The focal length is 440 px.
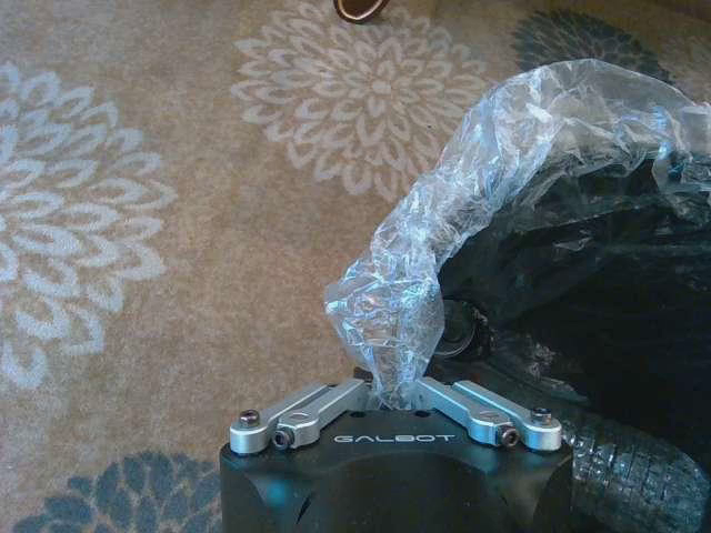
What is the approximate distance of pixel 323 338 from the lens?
1.625ft

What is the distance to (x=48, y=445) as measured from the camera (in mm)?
392

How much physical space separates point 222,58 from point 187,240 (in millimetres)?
318

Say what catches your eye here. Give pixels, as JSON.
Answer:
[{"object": "clear liner", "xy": [467, 212]}]

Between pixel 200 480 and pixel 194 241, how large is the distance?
25.7 cm

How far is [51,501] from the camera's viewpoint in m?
0.375

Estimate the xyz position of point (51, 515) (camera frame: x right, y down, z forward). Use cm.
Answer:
(-26.1, 20.8, 37.1)

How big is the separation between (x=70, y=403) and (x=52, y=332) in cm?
7.6

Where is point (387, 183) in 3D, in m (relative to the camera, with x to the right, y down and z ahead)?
(0.042, -0.125, 0.613)

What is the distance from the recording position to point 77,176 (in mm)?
516

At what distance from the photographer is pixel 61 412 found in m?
0.406

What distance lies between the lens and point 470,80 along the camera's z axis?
2.478ft

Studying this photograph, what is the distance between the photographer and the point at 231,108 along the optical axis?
2.010 feet

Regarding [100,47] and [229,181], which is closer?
[229,181]

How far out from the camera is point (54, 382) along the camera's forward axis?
0.415m

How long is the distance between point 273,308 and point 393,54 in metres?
0.503

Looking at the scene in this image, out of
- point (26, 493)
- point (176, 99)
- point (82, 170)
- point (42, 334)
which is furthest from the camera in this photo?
point (176, 99)

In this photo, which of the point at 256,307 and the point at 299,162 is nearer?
the point at 256,307
